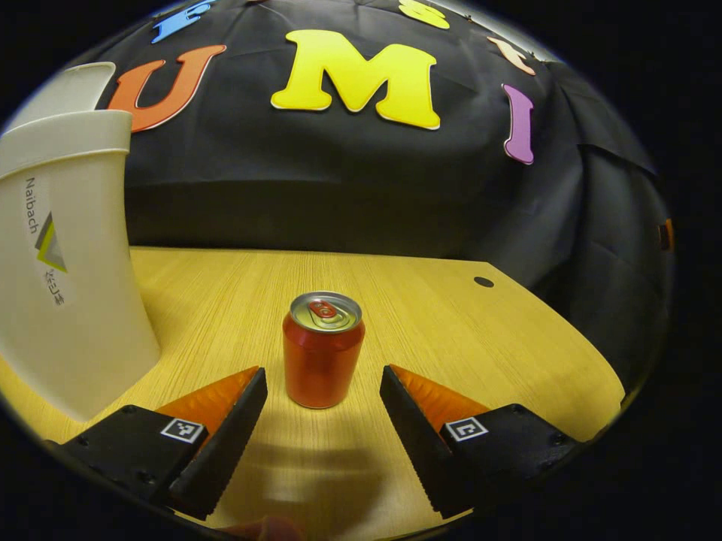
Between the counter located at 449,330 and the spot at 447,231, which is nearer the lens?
The counter located at 449,330
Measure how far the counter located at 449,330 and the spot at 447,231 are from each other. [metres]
Approx. 0.329m
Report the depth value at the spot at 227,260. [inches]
Approx. 17.9in
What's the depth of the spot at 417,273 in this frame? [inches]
Approx. 19.8in
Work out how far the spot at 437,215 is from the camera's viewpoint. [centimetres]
Approx. 53.9cm
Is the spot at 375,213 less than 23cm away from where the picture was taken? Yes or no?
No
